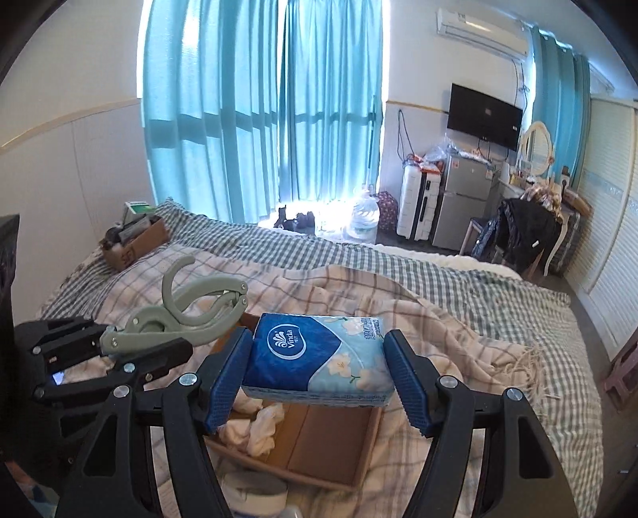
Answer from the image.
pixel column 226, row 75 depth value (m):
1.109
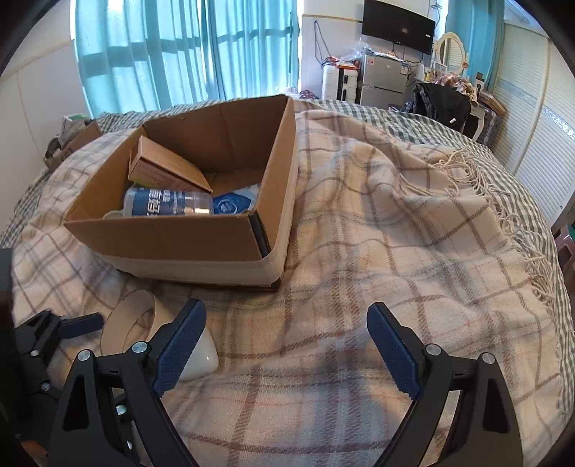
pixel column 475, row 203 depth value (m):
0.154
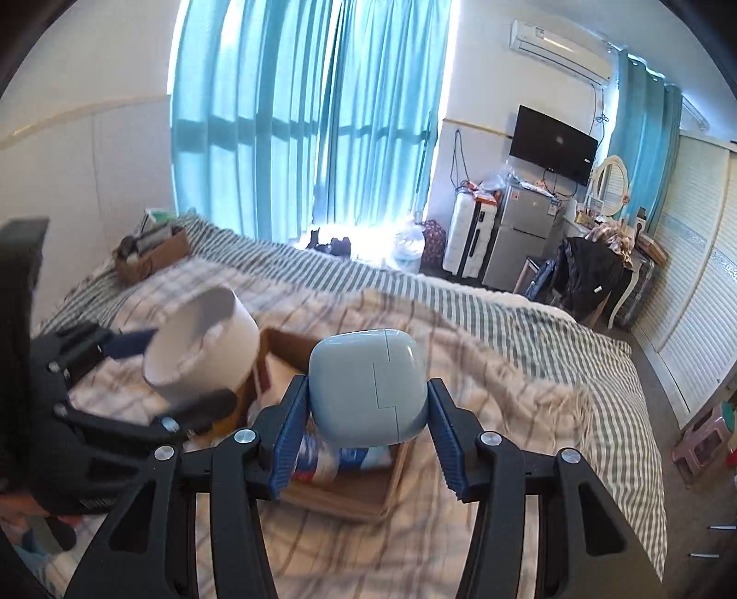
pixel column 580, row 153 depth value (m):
1.512
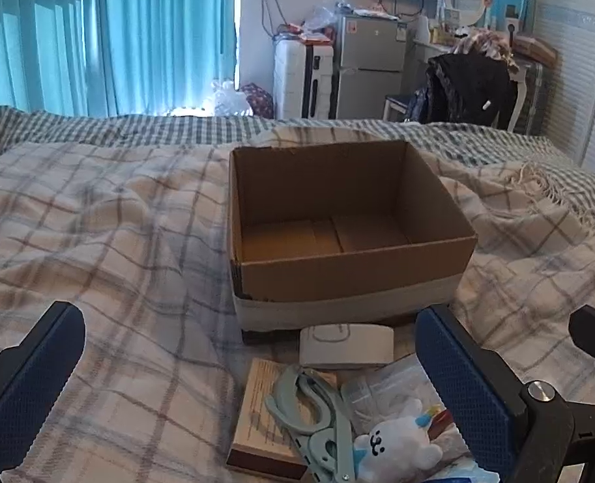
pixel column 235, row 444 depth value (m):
0.235
